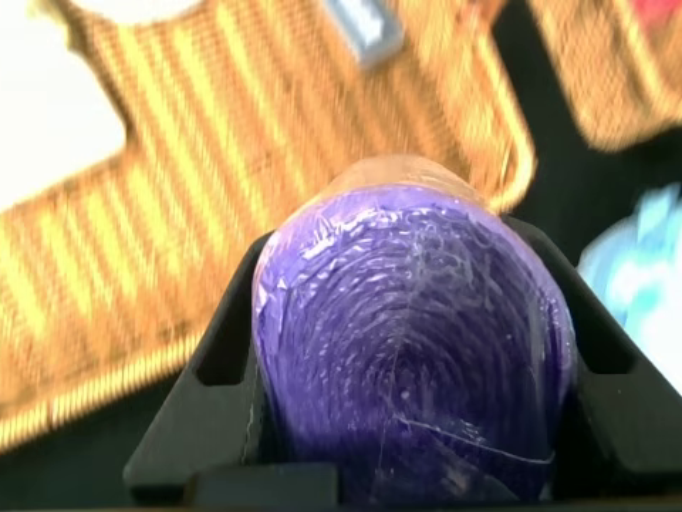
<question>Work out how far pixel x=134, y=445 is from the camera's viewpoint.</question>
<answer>Pixel x=134, y=445 has a depth from the camera of 0.277 m.</answer>
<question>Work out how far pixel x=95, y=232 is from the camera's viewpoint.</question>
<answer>Pixel x=95, y=232 has a depth from the camera of 0.274 m.</answer>
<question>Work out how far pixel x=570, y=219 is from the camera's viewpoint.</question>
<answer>Pixel x=570, y=219 has a depth from the camera of 0.306 m.</answer>
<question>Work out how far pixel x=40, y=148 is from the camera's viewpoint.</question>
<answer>Pixel x=40, y=148 has a depth from the camera of 0.263 m.</answer>
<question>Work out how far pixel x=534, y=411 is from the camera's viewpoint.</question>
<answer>Pixel x=534, y=411 has a depth from the camera of 0.071 m.</answer>
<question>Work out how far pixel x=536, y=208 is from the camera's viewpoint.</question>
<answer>Pixel x=536, y=208 has a depth from the camera of 0.304 m.</answer>
